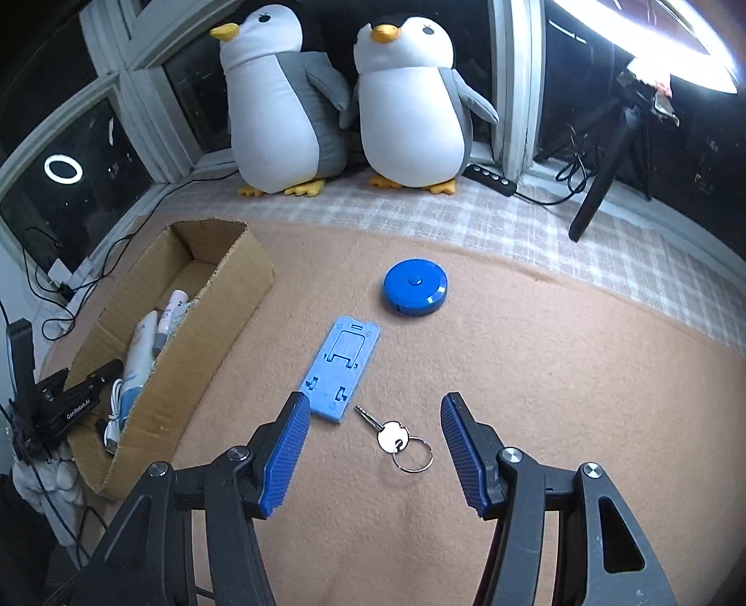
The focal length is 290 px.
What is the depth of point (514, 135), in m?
0.248
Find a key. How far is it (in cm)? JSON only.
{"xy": [392, 436], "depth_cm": 17.3}
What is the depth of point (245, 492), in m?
0.061
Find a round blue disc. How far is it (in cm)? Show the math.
Position in the image: (415, 287)
Edges: (383, 287), (447, 287)
Span in pixels = 447 - 383 = 64 px
Actual span ~ 4.9 cm
Distance from the camera = focal length * actual span / span in pixels = 290 * 4.9 / 64 = 22.2 cm
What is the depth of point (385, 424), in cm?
17.8
